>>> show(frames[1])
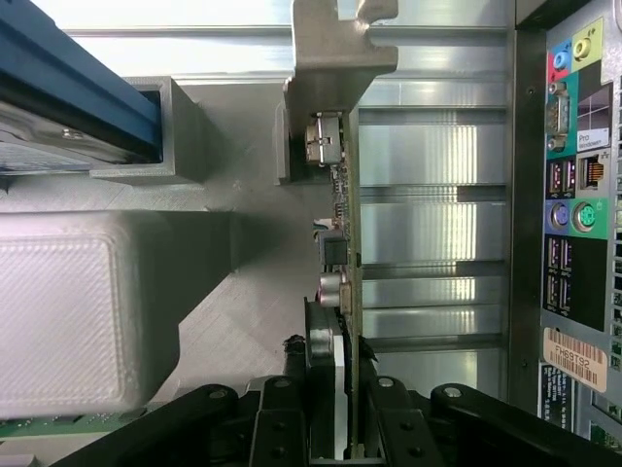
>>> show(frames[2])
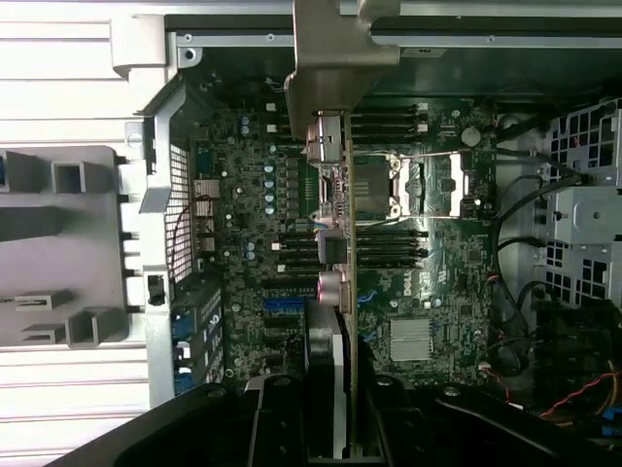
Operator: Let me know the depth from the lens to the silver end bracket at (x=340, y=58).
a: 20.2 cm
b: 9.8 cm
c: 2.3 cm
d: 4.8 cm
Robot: b
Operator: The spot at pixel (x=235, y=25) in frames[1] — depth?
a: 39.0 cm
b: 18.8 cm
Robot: b
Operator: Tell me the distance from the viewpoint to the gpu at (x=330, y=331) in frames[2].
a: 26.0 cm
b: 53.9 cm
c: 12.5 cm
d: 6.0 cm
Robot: c
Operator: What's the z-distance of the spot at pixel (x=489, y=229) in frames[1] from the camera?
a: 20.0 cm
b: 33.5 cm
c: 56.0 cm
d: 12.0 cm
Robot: a
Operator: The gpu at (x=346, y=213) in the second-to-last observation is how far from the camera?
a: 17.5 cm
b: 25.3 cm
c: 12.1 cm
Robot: c
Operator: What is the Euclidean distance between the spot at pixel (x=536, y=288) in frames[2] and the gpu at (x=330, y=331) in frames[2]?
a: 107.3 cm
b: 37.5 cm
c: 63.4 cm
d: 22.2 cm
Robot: b
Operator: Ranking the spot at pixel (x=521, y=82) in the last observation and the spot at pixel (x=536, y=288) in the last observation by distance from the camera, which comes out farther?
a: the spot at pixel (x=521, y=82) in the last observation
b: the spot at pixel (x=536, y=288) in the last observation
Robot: b
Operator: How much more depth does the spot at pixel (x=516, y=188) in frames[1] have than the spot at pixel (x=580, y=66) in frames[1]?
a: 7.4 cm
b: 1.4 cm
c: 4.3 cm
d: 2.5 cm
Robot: d
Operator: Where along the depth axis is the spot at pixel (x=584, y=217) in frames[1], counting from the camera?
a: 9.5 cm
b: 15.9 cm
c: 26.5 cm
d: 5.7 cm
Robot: b
